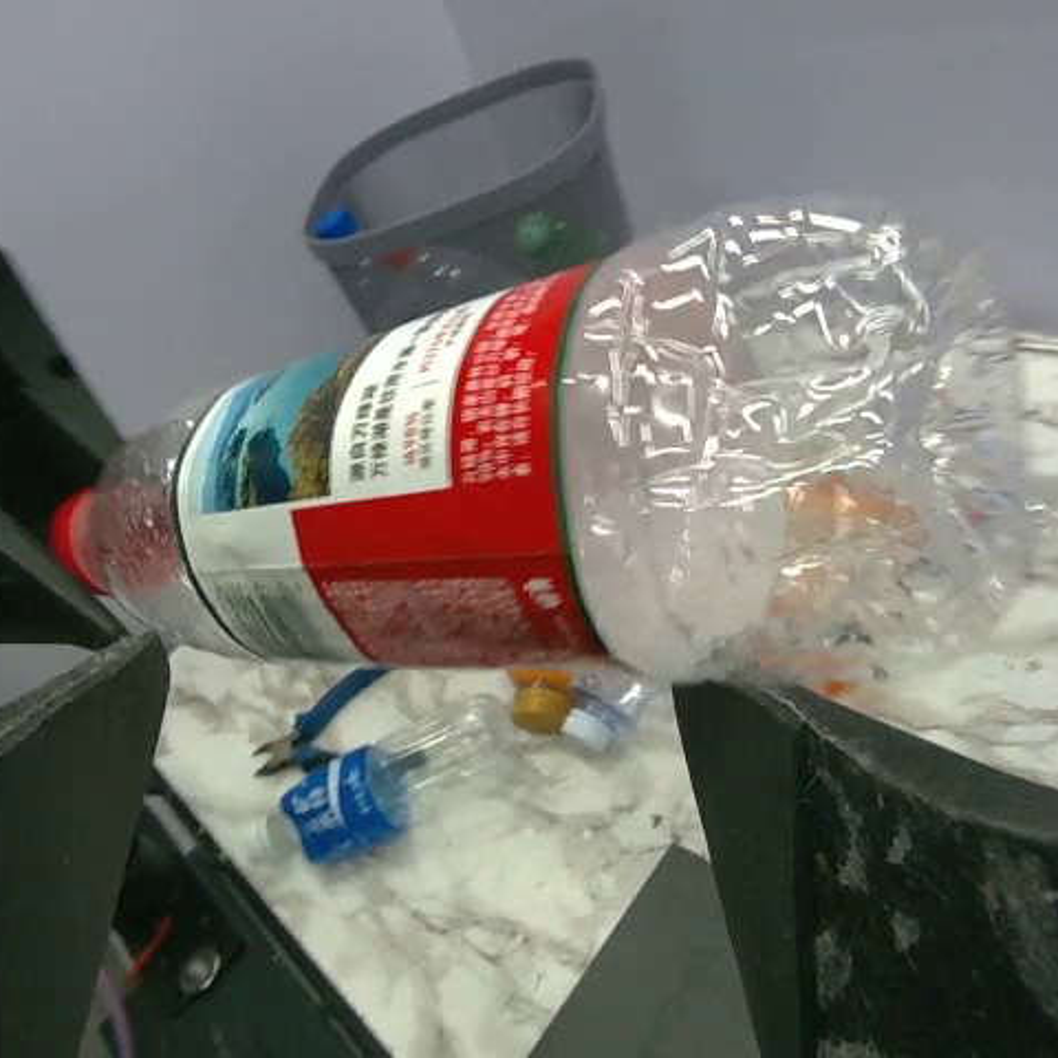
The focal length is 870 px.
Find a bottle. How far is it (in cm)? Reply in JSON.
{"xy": [710, 452], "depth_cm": 10.0}
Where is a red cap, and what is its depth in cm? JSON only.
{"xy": [69, 523], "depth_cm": 23.0}
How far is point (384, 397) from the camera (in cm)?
12.2
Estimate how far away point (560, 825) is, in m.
0.57
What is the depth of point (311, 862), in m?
0.60
